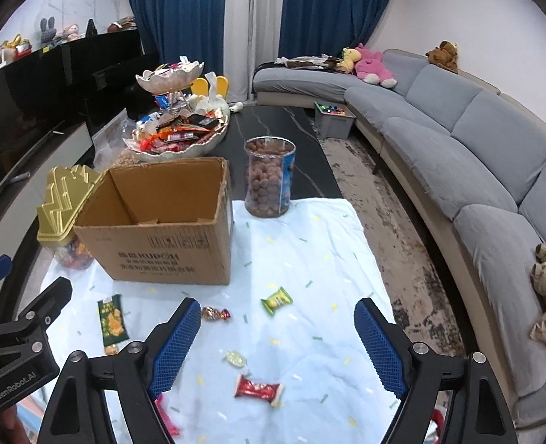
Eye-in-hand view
**Question:** please estimate depth for pixel (342, 355)
(in inches) Digits only.
**Answer:** 11.2

**Question:** please estimate depth for pixel (426, 339)
(in inches) Digits only.
**Answer:** 25.2

**Question:** please estimate depth for pixel (373, 178)
(in inches) Digits only.
**Answer:** 51.8

**Question:** please estimate depth for pixel (169, 310)
(in inches) Digits only.
**Answer:** 12.7

